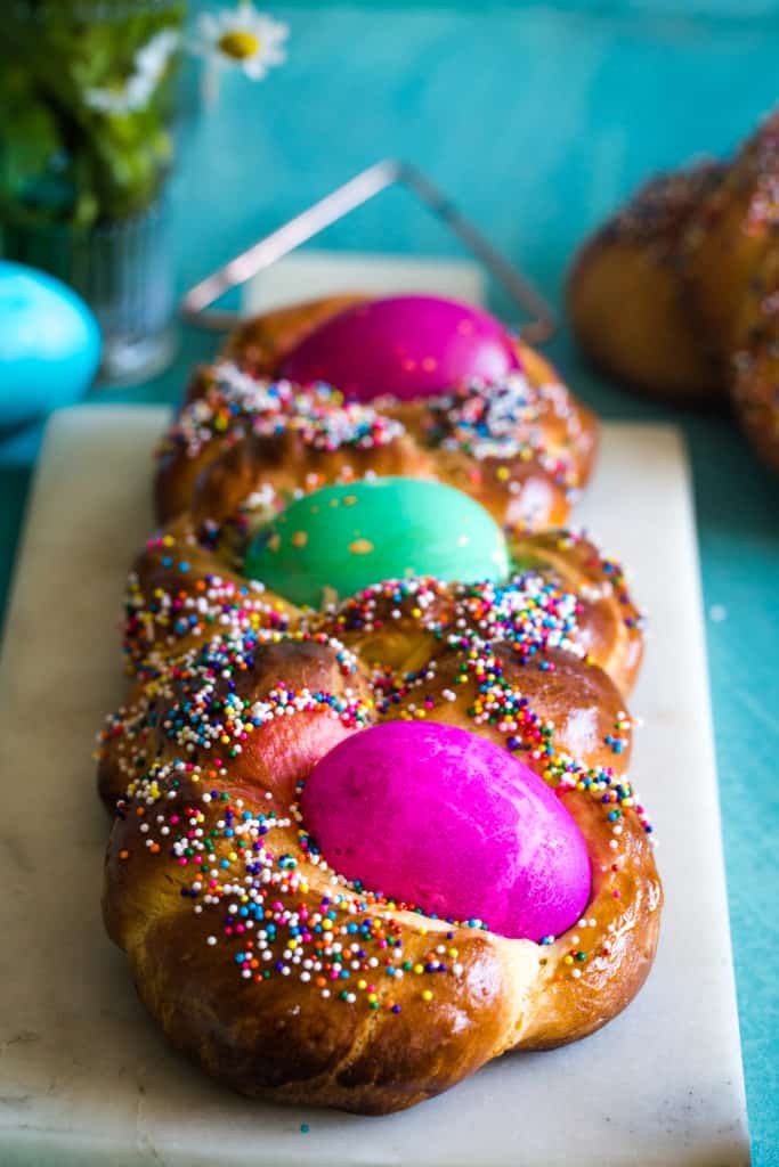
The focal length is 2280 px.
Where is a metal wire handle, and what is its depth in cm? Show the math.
Position in the image: (339, 211)
Edges: (185, 295), (489, 243)
Span in the image = √((489 − 185)² + (295 − 243)²) = 308 px
True span ≈ 9.3 cm
Depth = focal length × true span ÷ span in the image = 2280 × 9.3 ÷ 308 = 68.8 cm
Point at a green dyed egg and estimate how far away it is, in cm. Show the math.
Position in the image: (375, 539)
Edges: (249, 551), (498, 528)
Span in the image = √((498 − 249)² + (551 − 528)²) = 250 px
True span ≈ 5.3 cm
Depth = focal length × true span ÷ span in the image = 2280 × 5.3 ÷ 250 = 48.3 cm
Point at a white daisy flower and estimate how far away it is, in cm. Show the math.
Position in the image: (137, 79)
Edges: (97, 112), (178, 37)
Span in the image = √((178 − 97)² + (112 − 37)²) = 110 px
True span ≈ 2.8 cm
Depth = focal length × true span ÷ span in the image = 2280 × 2.8 ÷ 110 = 58.0 cm
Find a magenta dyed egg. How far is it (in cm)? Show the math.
Position in the image: (448, 829)
Edges: (315, 768), (589, 891)
Span in the image = √((589 − 315)² + (891 − 768)²) = 300 px
True span ≈ 5.5 cm
Depth = focal length × true span ÷ span in the image = 2280 × 5.5 ÷ 300 = 41.8 cm
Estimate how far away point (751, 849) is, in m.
0.491
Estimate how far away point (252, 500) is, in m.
0.501
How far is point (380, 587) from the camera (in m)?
0.470
